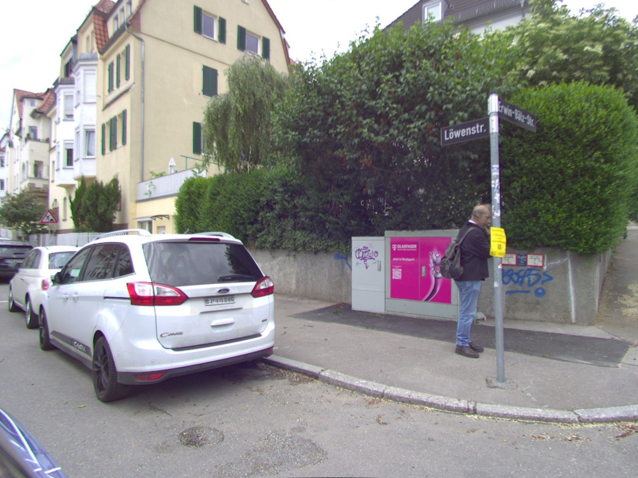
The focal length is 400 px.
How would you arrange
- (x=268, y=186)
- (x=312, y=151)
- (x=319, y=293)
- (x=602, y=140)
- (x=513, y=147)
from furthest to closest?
(x=268, y=186)
(x=319, y=293)
(x=312, y=151)
(x=513, y=147)
(x=602, y=140)

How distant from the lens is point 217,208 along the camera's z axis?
464 inches

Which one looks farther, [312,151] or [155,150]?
[155,150]

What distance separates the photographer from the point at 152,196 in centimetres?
1863

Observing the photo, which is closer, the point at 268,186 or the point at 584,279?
the point at 584,279

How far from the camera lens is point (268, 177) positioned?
1006cm

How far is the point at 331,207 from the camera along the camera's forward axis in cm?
853

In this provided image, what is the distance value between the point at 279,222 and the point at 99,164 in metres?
18.1

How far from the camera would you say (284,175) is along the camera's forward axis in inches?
387

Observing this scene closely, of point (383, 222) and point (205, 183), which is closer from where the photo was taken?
point (383, 222)

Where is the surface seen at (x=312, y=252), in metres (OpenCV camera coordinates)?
(-0.13, 0.31, 9.21)

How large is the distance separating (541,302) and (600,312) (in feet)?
2.59

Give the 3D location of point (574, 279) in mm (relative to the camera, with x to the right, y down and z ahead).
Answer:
(3887, 594, 5884)

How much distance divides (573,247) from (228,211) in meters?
8.54

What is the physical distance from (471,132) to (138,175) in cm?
1928

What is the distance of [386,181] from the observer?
7.48 metres

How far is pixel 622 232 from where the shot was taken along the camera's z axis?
5.56 metres

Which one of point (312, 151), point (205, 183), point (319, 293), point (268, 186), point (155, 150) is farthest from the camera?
point (155, 150)

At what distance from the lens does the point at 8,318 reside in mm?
8226

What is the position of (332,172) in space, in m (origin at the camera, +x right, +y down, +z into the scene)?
(0.31, -1.46, 8.97)

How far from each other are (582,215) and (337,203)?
4330mm

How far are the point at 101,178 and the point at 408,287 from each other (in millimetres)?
21801

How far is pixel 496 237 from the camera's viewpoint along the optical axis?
395cm
